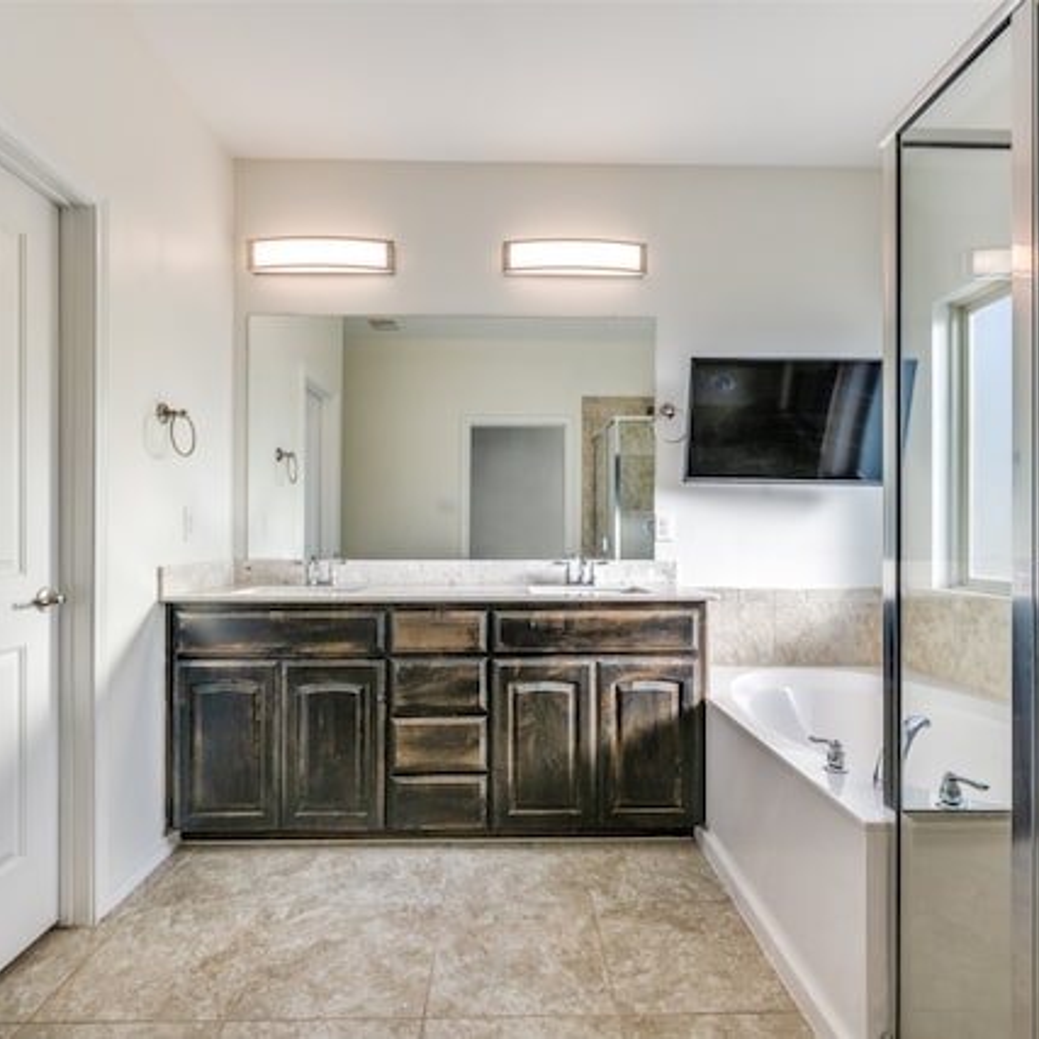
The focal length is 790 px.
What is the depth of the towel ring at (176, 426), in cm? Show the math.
Edges: (162, 401), (191, 456)
True size ≈ 20.5 cm
Apparent size = sqrt((191 - 162)^2 + (456 - 401)^2) = 62 px
Depth = focal length * true size / apparent size = 790 * 20.5 / 62 = 261.2 cm
